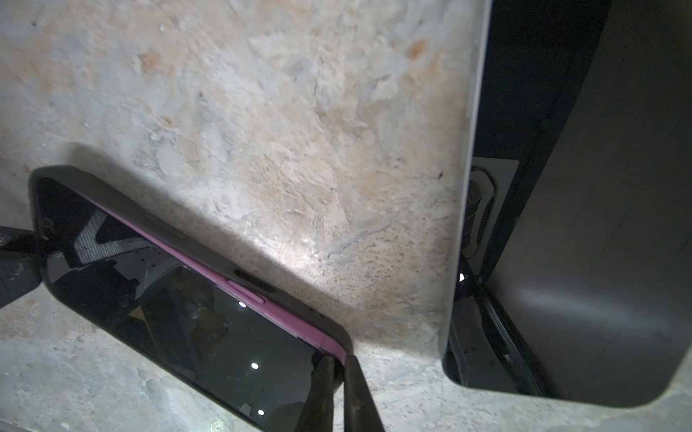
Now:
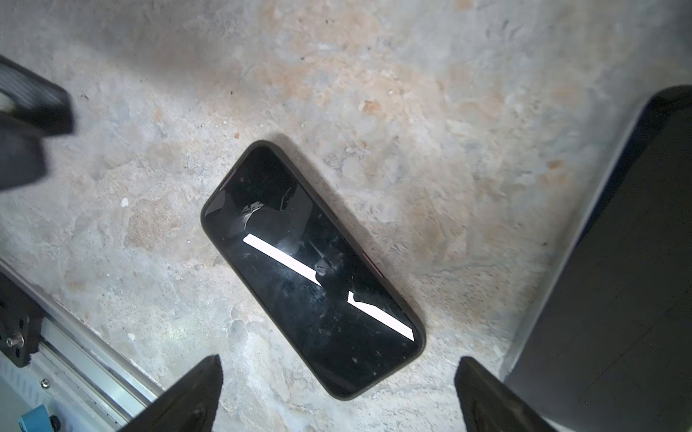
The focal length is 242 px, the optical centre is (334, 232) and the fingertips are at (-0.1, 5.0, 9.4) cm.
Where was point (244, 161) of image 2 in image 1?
[40, 205]
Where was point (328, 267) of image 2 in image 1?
[195, 306]
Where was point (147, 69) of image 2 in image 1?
out of view
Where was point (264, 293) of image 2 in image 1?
[152, 348]
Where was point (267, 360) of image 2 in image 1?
[198, 410]
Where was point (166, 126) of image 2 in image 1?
out of view
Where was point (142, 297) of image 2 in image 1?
[50, 385]
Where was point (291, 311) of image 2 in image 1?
[190, 365]
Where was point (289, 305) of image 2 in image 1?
[185, 359]
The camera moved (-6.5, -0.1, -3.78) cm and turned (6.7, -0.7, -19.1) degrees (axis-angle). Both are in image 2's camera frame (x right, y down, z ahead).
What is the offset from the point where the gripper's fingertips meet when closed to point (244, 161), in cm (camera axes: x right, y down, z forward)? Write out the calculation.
Same point in image 1: (40, 205)
Lens distortion: small
Corrected for the turn = (40, 205) rotated by (-6.7, 0.7, 19.1) degrees = (75, 143)
Disparity in x = 75 − 244 = -169 px
Pixels from centre = 75 − 334 = -259 px
Depth = (focal length × move right − pixels from centre × move ahead) / disparity = (242 × (-6.5) − (-259) × (-3.78)) / (-169) = (-1573 − 979.02) / (-169) = -2552.02 / (-169) = 15.1 cm
Right of the camera ≈ -5.6 cm
Down from the camera ≈ -4.2 cm
From the fingertips = (right, down, depth) − fingertips = (-5.6, -4.2, 15.1) − (-0.1, 5.0, 9.4) = (-5.5, -9.2, 5.7) cm
Is that point where the fingertips would close? no
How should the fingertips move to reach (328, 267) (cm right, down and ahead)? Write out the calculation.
Same point in image 1: (195, 306)
Lens distortion: small
Corrected for the turn = (195, 306) rotated by (-6.7, 0.7, 19.1) degrees = (173, 286)
Disparity in x = 173 − 328 = -155 px
Pixels from centre = 173 − 334 = -161 px
Depth = (focal length × move right − pixels from centre × move ahead) / disparity = (242 × (-6.5) − (-161) × (-3.78)) / (-155) = (-1573 − 608.58) / (-155) = -2181.58 / (-155) = 14.1 cm
Right of the camera = (x − centre x) × depth / focal length = (328 − 334) × 14.1 / 242 = -0.3 cm
Down from the camera = (y − centre y) × depth / focal length = (267 − 232) × 14.1 / 242 = 2.0 cm
From the fingertips = (right, down, depth) − fingertips = (-0.3, 2.0, 14.1) − (-0.1, 5.0, 9.4) = (-0.2, -3.0, 4.7) cm
Is that point where the fingertips would close? no
